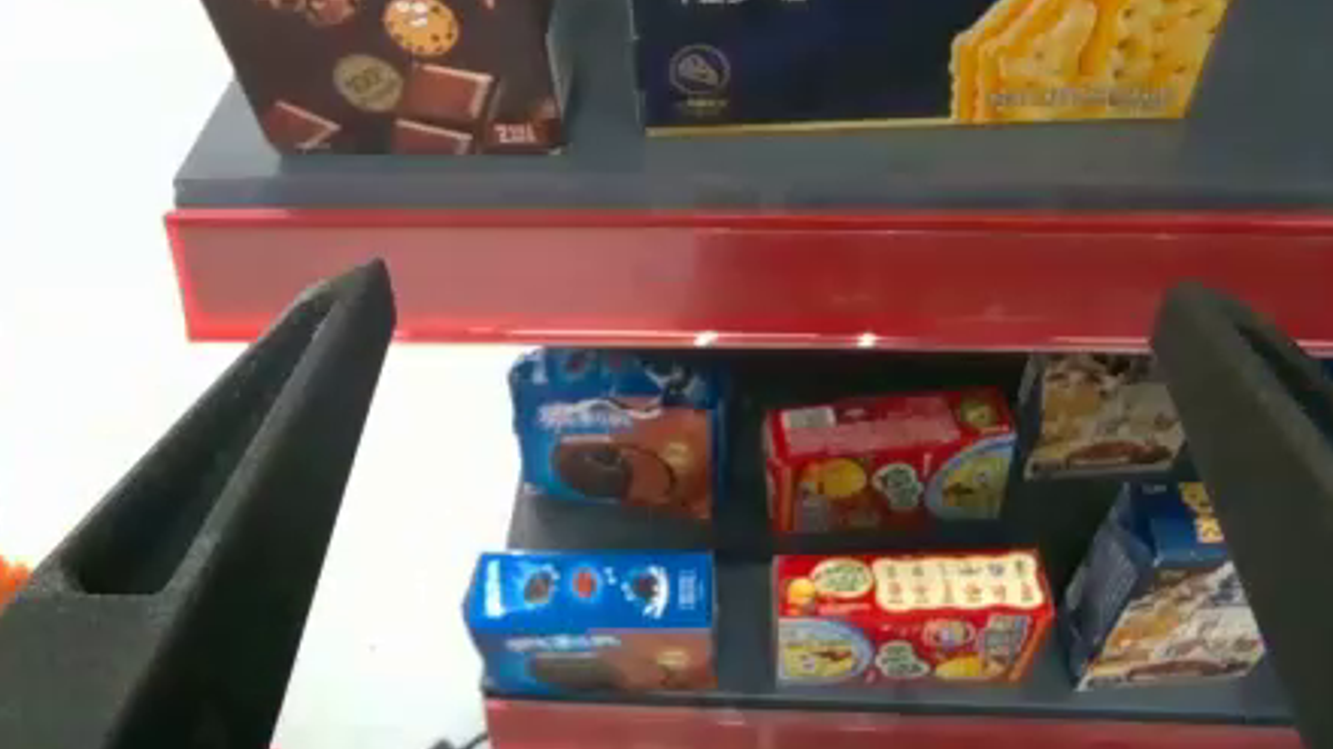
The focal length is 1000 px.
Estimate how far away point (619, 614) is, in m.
0.54
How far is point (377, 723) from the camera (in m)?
1.07
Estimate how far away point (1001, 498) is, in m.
0.62
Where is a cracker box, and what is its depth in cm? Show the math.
Location: (919, 617)
Opposite edges: (777, 618), (1049, 618)
Apparent span = 1049 - 777 = 272 px
Actual span: about 14.4 cm
Distance = focal length * actual span / apparent span = 1000 * 14.4 / 272 = 52.9 cm
